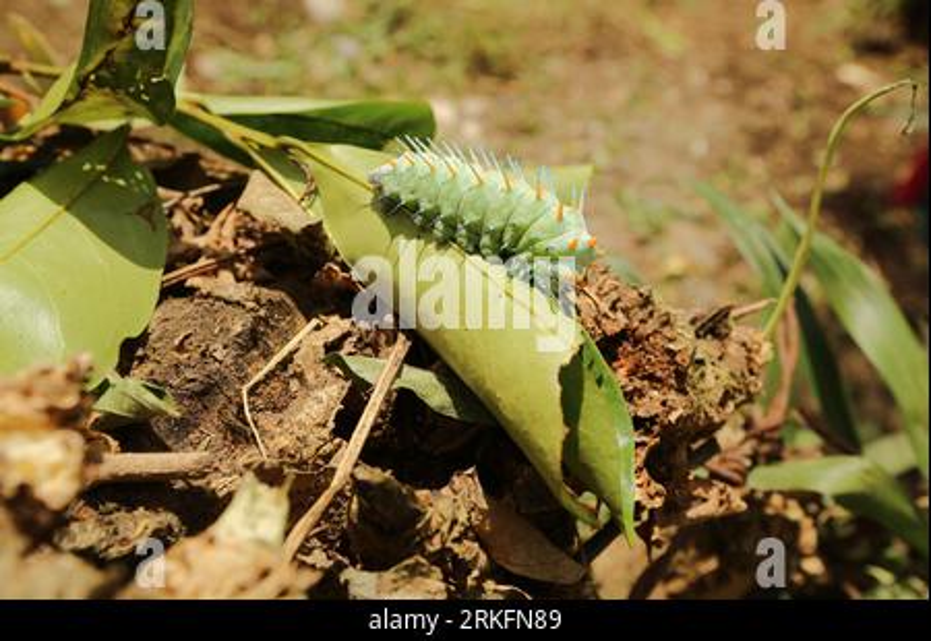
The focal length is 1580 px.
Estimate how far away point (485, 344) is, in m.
0.396
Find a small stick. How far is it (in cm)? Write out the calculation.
Pixel: (350, 447)
Edges: (290, 559), (408, 340)
Apparent size = √((408 - 290)² + (559 - 340)²) = 249 px
Actual size ≈ 5.9 cm
Distance = focal length · actual size / apparent size = 1580 · 5.9 / 249 = 37.4 cm
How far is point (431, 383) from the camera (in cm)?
40.8
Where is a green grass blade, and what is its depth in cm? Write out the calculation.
Pixel: (803, 309)
Edges: (708, 185), (859, 441)
Apparent size = √((859 - 708)² + (441 - 185)²) = 297 px
Actual size ≈ 10.6 cm
Distance = focal length · actual size / apparent size = 1580 · 10.6 / 297 = 56.4 cm
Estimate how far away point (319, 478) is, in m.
0.390
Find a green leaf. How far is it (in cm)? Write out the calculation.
Pixel: (489, 356)
Edges: (307, 145), (629, 534)
Apparent size = √((629 - 307)² + (534 - 145)²) = 505 px
Actual size ≈ 12.5 cm
Distance = focal length · actual size / apparent size = 1580 · 12.5 / 505 = 39.1 cm
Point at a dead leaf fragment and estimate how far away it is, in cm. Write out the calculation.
Pixel: (524, 548)
Edges: (485, 520), (578, 582)
Apparent size = √((578 - 485)² + (582 - 520)²) = 112 px
Actual size ≈ 2.9 cm
Distance = focal length · actual size / apparent size = 1580 · 2.9 / 112 = 40.9 cm
